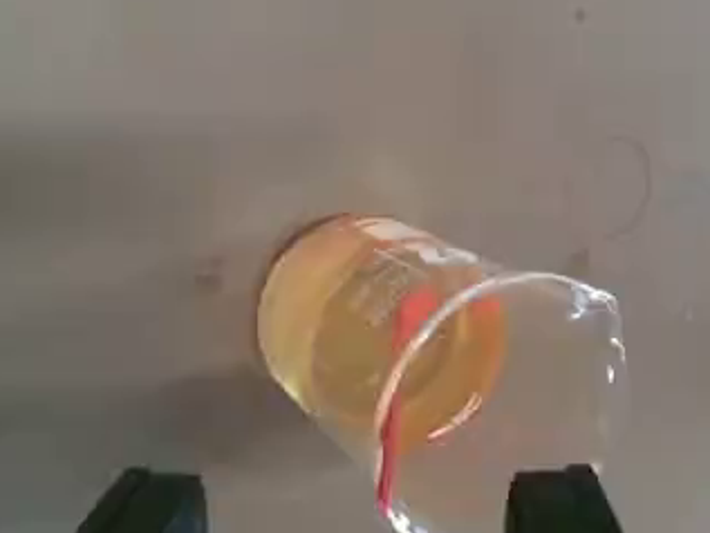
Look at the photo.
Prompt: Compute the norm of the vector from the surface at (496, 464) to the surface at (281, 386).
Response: 8.1 centimeters

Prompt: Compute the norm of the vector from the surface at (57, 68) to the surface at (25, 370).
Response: 8.9 centimeters

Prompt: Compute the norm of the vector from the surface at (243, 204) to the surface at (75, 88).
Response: 6.1 centimeters

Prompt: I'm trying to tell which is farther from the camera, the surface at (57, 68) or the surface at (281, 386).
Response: The surface at (281, 386)

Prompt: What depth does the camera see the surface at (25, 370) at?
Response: 26.4 centimeters

